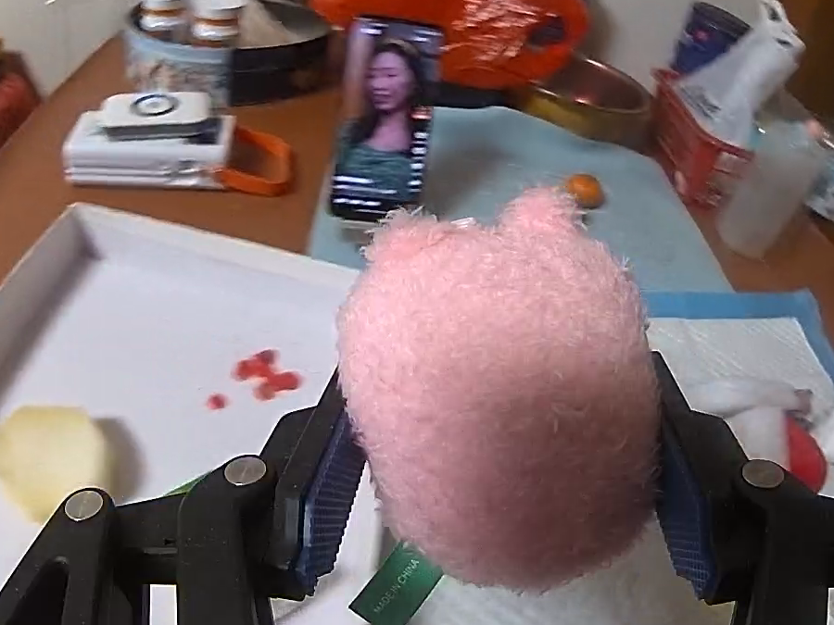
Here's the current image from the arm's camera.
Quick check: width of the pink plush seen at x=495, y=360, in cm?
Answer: 5.0 centimeters.
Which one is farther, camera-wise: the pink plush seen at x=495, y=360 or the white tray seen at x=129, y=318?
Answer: The white tray.
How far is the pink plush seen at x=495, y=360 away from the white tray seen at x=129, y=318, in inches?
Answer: 13.0 inches.
